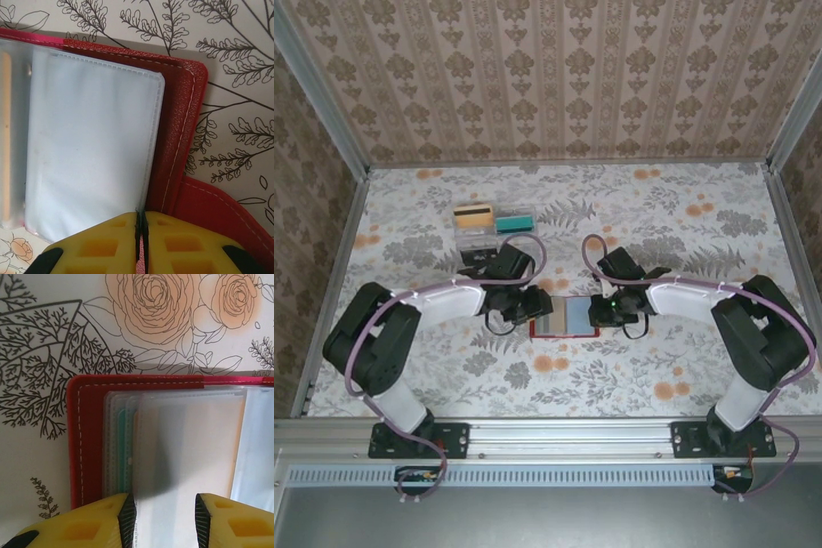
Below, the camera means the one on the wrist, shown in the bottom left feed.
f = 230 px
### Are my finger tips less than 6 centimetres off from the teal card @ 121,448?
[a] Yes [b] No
[a]

